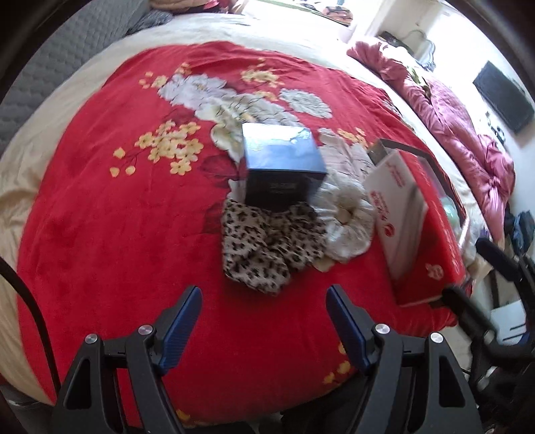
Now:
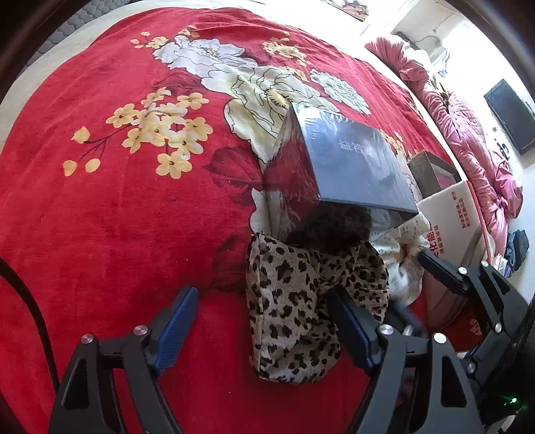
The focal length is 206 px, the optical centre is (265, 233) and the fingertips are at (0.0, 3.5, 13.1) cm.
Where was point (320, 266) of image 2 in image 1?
[269, 218]
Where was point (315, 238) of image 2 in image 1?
[266, 202]
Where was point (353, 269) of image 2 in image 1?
[294, 220]
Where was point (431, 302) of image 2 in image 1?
[389, 258]
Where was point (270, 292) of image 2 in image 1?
[232, 226]
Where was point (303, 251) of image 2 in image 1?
[256, 208]
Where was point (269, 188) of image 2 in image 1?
[240, 178]
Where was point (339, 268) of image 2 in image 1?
[281, 218]
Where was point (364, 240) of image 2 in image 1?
[302, 201]
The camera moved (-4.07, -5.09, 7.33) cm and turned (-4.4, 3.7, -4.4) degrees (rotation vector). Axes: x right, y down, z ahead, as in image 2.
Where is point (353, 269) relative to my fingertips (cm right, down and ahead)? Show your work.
In image 1: (294, 220)
Lens distortion: too large to triangulate
Depth by eye: about 12.1 cm
Right of the camera: about 5.6 cm
Down from the camera: about 2.3 cm
Offset = (right, down, depth) - fingertips = (5.6, 2.3, 12.1) - (0.0, 3.5, 13.1) = (5.6, -1.2, -1.0) cm
Would closing now pinch that exact spot? no
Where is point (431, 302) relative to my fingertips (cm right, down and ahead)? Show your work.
In image 1: (389, 258)
Lens distortion: too large to triangulate
Depth by eye: about 15.8 cm
Right of the camera: about 17.9 cm
Down from the camera: about 7.4 cm
Offset = (right, down, depth) - fingertips = (17.9, 7.4, 15.8) - (0.0, 3.5, 13.1) = (17.9, 3.9, 2.7) cm
Would closing now pinch that exact spot? no
